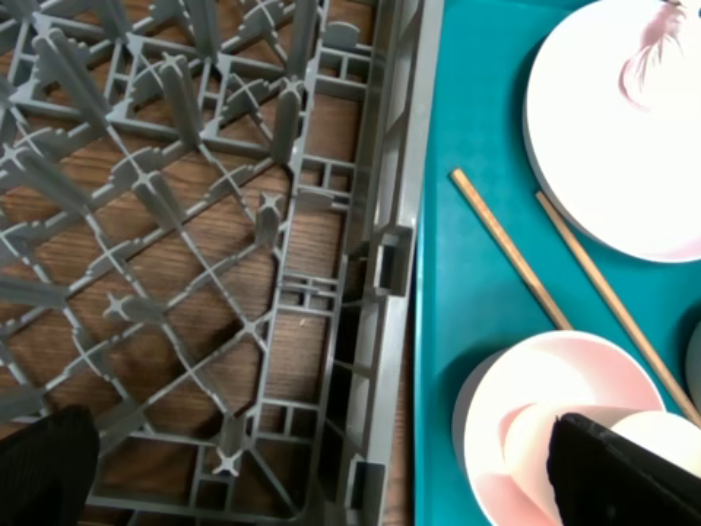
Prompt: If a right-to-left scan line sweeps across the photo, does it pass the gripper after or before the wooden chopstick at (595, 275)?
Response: after

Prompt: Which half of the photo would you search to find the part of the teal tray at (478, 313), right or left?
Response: right

